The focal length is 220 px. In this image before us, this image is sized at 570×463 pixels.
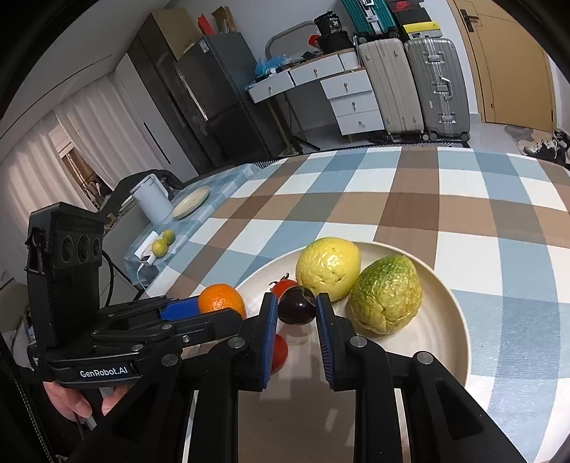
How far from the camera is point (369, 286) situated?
10.9 centimetres

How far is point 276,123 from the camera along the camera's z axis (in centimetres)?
183.2

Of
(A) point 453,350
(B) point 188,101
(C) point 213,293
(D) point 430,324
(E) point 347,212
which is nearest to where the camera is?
(A) point 453,350

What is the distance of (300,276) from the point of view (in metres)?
0.144

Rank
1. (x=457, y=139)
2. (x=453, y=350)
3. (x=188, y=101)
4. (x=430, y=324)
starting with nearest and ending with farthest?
(x=453, y=350), (x=430, y=324), (x=457, y=139), (x=188, y=101)

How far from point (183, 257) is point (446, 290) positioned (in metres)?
0.343

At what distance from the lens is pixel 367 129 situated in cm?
155.3

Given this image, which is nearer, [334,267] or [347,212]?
[334,267]

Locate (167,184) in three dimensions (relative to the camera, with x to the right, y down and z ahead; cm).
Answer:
(-85.3, -35.4, 141.5)

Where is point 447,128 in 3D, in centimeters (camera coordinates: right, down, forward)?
(118.1, -79.4, 117.6)

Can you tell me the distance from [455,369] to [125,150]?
132.99 inches

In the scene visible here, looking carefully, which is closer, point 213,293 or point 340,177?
point 213,293

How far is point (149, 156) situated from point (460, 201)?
10.905 ft

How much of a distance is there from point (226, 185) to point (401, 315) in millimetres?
765

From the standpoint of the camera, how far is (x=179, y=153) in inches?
102.36

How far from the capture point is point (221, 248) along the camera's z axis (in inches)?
11.46

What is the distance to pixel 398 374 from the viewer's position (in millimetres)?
55

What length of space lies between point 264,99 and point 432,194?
1.833 metres

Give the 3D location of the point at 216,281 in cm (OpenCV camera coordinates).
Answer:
(-7.8, 5.7, 24.0)

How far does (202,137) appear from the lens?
2.176 m

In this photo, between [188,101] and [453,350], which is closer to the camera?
[453,350]

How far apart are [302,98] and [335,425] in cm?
223.5

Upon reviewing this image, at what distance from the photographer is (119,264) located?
2.885 ft
